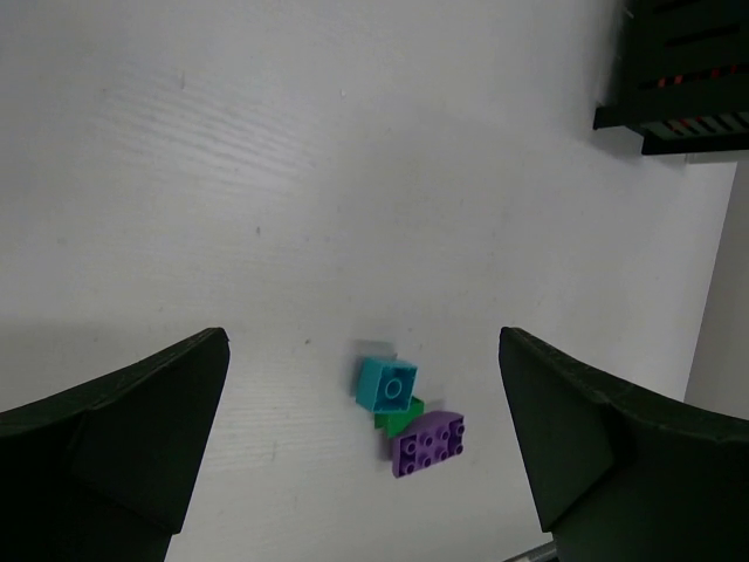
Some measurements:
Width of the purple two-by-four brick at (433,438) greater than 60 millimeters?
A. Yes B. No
B

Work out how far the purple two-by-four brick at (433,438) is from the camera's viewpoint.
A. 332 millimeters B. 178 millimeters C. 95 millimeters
A

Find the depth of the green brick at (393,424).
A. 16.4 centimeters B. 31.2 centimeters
B

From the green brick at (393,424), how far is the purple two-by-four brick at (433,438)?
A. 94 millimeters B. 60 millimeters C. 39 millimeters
C

